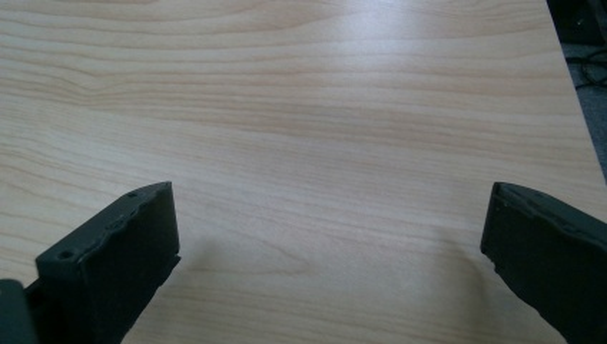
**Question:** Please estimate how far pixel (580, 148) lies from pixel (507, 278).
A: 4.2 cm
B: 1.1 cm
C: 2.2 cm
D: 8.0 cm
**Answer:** D

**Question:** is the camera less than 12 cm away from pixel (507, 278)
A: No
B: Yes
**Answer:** B

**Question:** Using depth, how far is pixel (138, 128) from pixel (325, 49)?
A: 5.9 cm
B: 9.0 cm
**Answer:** B

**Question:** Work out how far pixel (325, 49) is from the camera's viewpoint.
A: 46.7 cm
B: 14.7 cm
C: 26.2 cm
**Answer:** B

